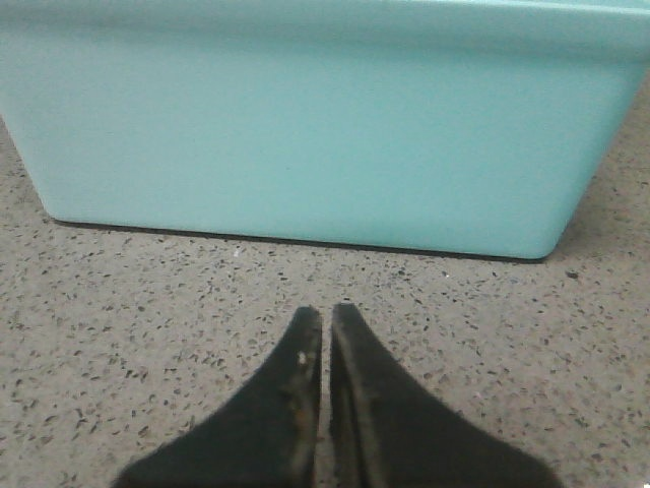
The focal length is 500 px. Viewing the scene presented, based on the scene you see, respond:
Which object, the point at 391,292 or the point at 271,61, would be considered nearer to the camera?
the point at 271,61

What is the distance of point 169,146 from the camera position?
0.631 ft

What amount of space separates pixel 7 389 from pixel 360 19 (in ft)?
0.53

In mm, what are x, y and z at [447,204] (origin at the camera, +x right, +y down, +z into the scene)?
(49, -8, 200)

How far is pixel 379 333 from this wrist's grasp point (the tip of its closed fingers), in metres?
0.07

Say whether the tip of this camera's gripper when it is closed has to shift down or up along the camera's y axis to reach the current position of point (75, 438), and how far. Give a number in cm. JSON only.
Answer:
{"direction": "down", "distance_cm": 3.0}

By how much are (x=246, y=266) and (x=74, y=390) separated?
0.08 metres

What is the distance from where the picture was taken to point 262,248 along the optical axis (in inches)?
8.70

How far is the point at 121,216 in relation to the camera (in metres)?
0.22

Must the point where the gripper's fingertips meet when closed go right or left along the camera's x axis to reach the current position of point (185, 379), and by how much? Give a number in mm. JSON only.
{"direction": "left", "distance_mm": 46}

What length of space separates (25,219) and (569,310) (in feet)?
0.78

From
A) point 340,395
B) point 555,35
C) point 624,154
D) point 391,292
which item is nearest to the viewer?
point 340,395

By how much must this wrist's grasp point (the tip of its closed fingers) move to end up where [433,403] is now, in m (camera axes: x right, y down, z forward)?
(0.016, -0.008, -0.045)

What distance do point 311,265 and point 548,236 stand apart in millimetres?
99

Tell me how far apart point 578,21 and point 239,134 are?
0.383 ft

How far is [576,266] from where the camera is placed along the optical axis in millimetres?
221

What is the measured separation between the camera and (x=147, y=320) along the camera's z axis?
7.28 inches

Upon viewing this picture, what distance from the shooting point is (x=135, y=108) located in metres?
0.18

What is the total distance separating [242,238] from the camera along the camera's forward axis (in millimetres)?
226

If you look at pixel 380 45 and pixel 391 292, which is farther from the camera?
pixel 391 292

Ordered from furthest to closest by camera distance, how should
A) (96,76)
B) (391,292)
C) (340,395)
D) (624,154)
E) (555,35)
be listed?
(624,154), (391,292), (96,76), (555,35), (340,395)

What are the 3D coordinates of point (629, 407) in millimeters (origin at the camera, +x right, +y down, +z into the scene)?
(99, 60, 164)

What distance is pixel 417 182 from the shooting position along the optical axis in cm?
19.4

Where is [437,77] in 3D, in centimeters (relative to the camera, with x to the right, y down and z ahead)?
(3.7, -4.8, 16.7)

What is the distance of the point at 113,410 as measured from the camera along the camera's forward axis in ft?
0.51

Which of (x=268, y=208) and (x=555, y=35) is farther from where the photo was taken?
(x=268, y=208)

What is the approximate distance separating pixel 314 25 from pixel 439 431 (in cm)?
13.2
